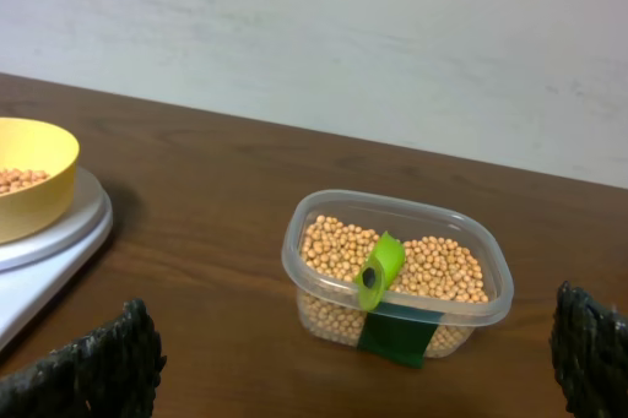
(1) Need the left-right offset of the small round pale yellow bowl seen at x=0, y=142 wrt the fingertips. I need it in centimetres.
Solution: Centering the tool tip on the small round pale yellow bowl seen at x=0, y=142 calls for a sideways translation of 27.0 cm left.
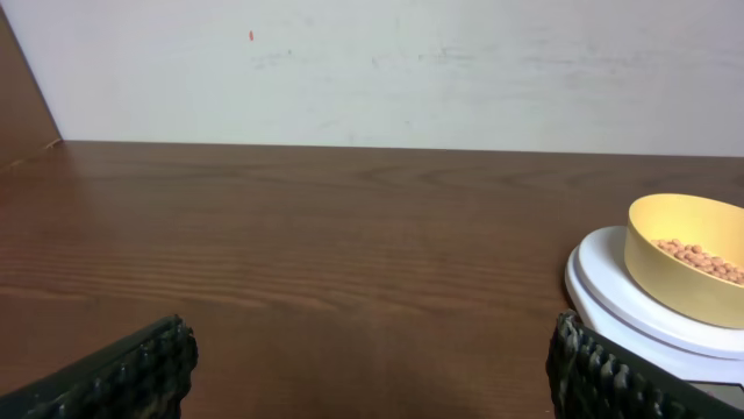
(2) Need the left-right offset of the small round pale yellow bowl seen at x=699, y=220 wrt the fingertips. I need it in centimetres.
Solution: Centering the tool tip on the small round pale yellow bowl seen at x=699, y=220 calls for a sideways translation of 27.4 cm right.
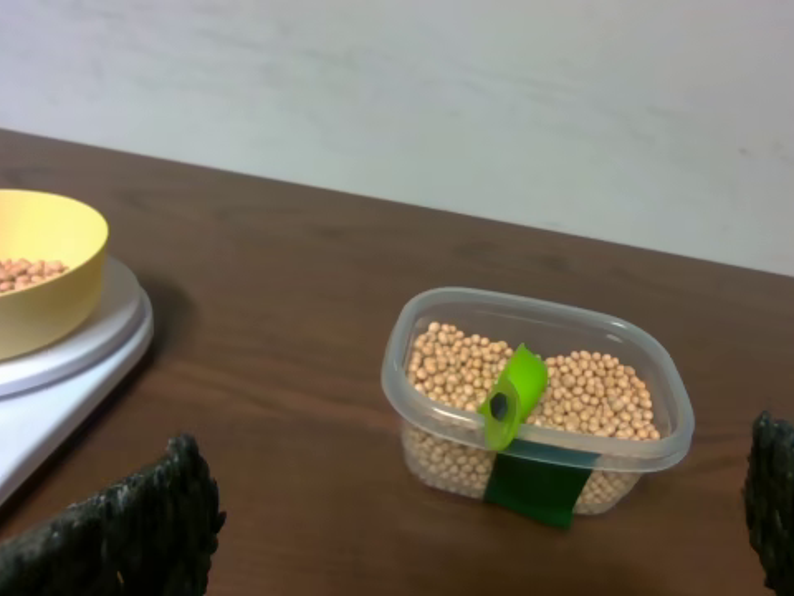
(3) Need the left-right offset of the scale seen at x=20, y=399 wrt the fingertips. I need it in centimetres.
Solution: Centering the tool tip on the scale seen at x=20, y=399 calls for a sideways translation of 22.1 cm left.
